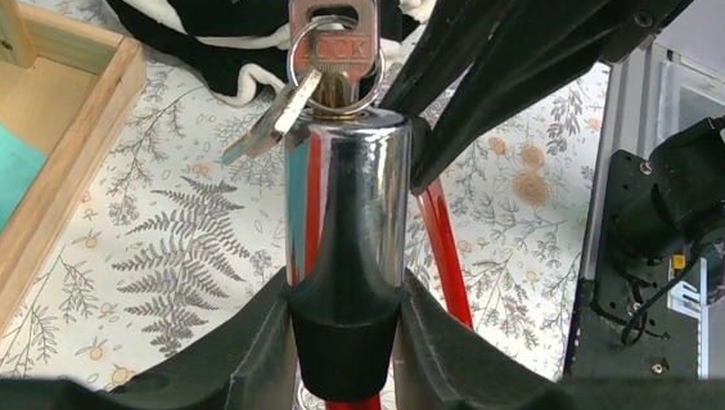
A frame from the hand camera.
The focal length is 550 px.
What distance is the surface at (420, 357) from the camera at? Reply in plain English. -> The surface at (420, 357) sits about 0.086 meters away.
What depth does the camera see the surface at (338, 216) at? Reply in plain English. -> Estimated at 0.102 meters.
Distance of the surface at (545, 323) from camera < 0.9 meters? -> Yes
Could you estimate how far the surface at (166, 292) is from the camera? Reply in plain English. -> 0.425 meters from the camera.
What's the range from the camera to the surface at (638, 324)? Reply in plain English. -> The depth is 0.502 meters.
Estimate, in the real 3D scene, the distance from the surface at (500, 356) to the surface at (663, 279). Reply in plain English. -> The distance is about 0.519 meters.
